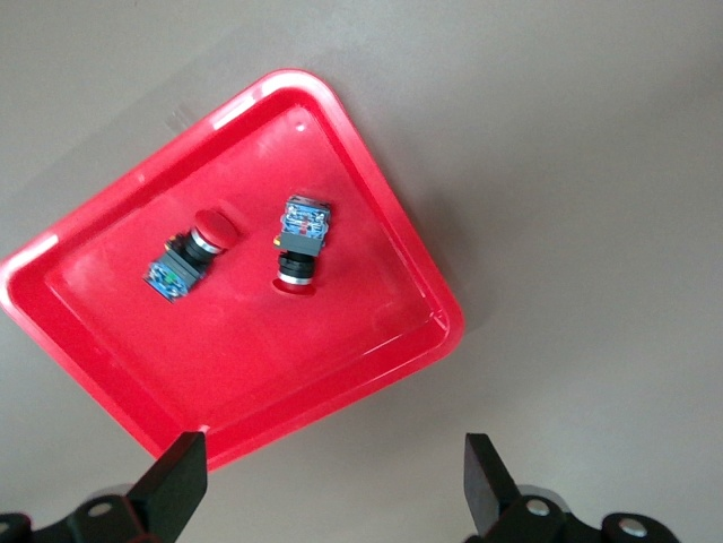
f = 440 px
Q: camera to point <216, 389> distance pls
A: 42.8 centimetres
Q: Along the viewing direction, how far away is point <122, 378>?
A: 41.5 centimetres
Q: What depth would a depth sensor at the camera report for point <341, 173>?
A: 35.0 centimetres
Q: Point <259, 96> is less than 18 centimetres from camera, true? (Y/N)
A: N
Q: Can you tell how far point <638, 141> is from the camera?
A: 34.2 centimetres
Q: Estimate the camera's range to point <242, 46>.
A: 32.0 centimetres
